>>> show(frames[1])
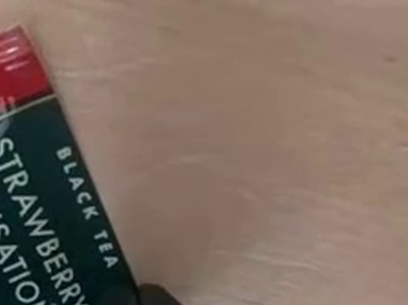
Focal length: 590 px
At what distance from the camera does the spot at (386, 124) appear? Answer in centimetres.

9.5cm.

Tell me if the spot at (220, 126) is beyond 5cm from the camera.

Yep.

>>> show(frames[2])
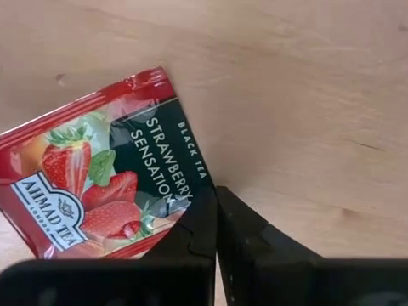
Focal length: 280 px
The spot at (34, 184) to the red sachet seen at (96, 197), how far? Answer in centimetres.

2.3cm.

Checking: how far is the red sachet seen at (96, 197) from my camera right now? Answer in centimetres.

9.9cm.

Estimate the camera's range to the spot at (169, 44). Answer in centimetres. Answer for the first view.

9.0cm.

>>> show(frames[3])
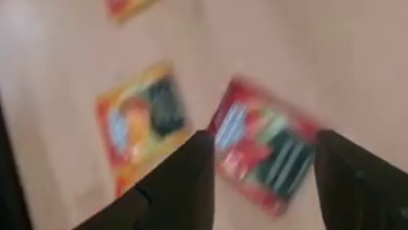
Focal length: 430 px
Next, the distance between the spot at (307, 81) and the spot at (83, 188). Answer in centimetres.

20.6cm.

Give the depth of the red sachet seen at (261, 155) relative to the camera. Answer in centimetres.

28.6cm.

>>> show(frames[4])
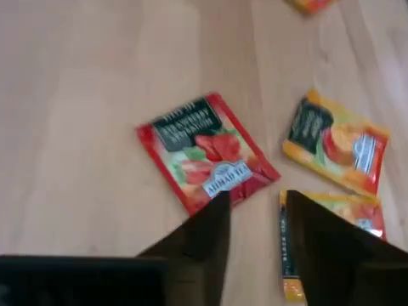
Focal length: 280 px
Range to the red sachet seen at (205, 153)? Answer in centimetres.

17.9cm.

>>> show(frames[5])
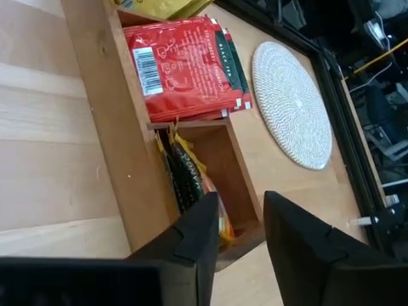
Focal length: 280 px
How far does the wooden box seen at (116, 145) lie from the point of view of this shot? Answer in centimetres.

17.3cm.

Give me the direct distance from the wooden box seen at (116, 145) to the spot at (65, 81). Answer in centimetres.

5.4cm.

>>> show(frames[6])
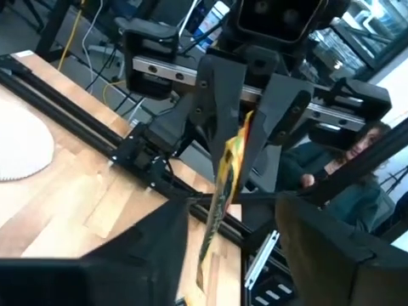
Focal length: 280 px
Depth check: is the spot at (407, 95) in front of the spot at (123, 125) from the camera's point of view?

Nope.

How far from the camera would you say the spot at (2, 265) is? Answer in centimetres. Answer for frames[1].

9.3cm.

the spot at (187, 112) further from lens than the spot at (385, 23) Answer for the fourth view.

Nope.

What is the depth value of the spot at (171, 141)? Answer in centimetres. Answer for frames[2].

9.4cm.

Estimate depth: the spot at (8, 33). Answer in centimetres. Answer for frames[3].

42.8cm.

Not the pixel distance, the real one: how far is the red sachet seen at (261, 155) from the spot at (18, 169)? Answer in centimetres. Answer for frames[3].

24.3cm.

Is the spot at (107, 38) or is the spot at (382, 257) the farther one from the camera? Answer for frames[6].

The spot at (107, 38).

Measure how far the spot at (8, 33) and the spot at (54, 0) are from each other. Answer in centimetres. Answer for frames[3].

6.8cm.

